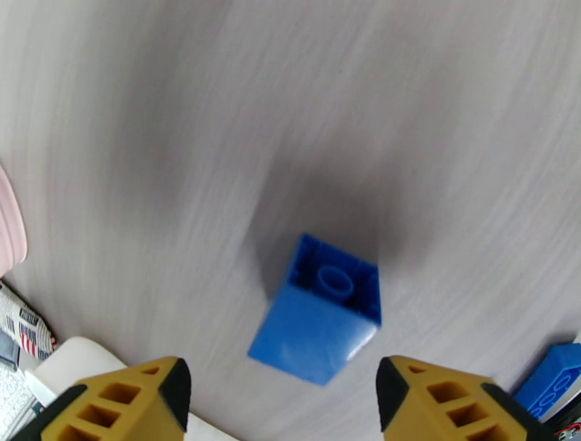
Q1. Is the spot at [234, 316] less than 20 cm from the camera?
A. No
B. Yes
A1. B

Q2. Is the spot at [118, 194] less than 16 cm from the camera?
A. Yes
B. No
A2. A

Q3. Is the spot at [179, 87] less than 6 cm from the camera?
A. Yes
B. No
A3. B

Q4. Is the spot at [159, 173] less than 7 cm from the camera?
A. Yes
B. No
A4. B

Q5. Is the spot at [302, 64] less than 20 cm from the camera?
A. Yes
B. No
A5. A

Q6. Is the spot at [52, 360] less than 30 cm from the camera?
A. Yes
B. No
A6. A

